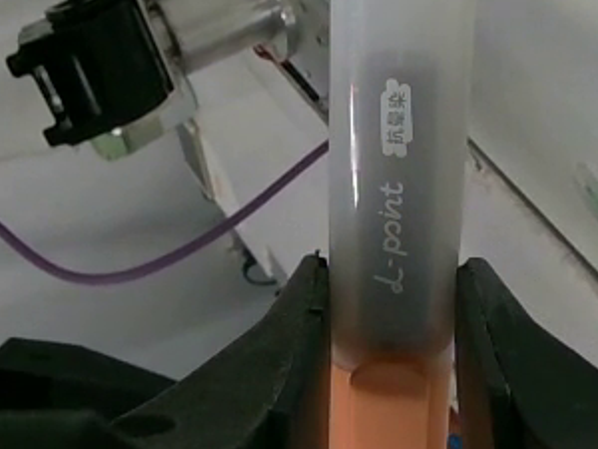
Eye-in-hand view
> what is distance of the point at (403,162) to the camera
No need to be exact. Reply in plain English.
Seen from the camera, the point at (403,162) lies at a depth of 124 mm.
> Which is the far one, the point at (274,76) or the point at (118,318)? Reply in plain English.
Measured from the camera, the farther of the point at (274,76) and the point at (118,318) is the point at (118,318).
> Tell me the distance from the viewpoint to the point at (252,154). No need to be exact. Reply in plain English.
The camera's distance to the point at (252,154) comes out to 824 mm.
> Can you tell how far the point at (591,118) is from the camera? No need to be exact. Reply in plain English.
The camera sees the point at (591,118) at a depth of 298 mm.
> Find out if the point at (501,38) is farther than 700 mm from the camera
Nope
